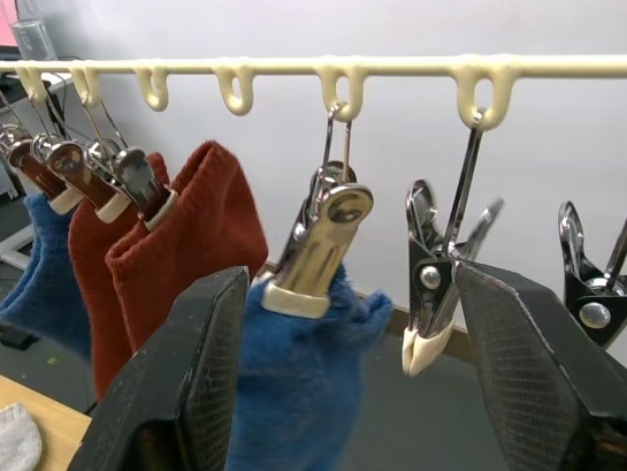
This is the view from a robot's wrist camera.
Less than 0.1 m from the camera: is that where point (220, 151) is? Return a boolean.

False

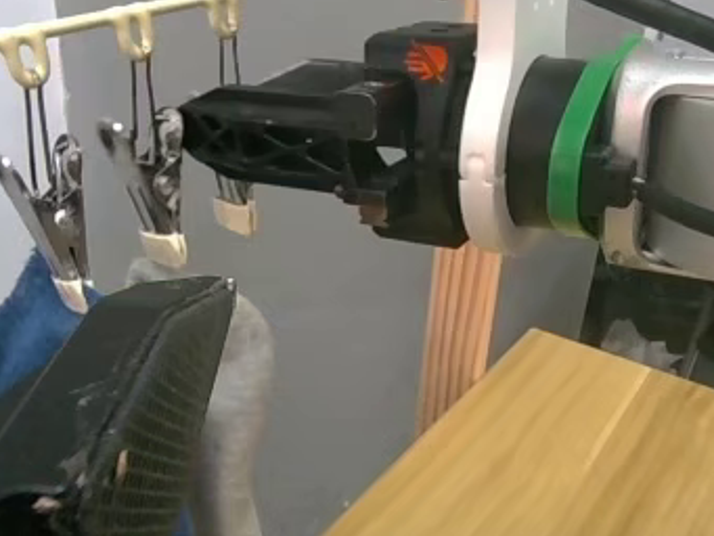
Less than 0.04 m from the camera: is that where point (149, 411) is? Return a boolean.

False

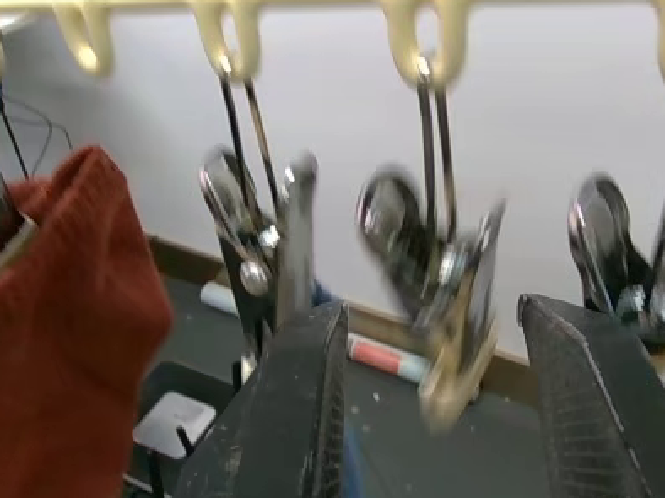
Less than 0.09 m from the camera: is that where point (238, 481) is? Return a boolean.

True

